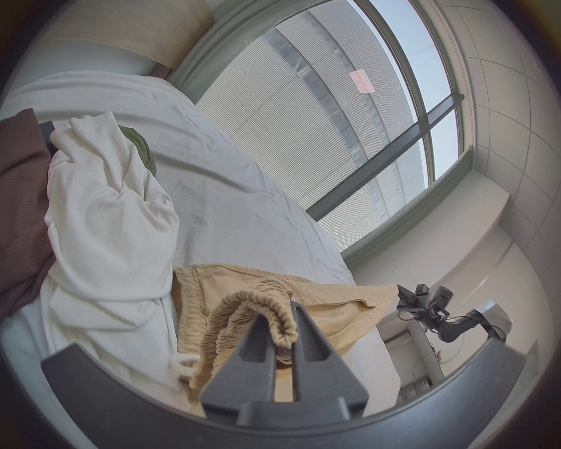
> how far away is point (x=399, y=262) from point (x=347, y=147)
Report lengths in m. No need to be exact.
1.55
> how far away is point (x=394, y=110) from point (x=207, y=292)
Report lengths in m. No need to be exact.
1.85
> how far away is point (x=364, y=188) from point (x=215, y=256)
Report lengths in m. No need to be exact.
1.53
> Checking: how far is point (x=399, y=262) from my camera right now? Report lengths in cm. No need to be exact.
161
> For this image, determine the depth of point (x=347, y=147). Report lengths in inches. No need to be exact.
46
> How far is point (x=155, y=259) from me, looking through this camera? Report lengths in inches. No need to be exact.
5
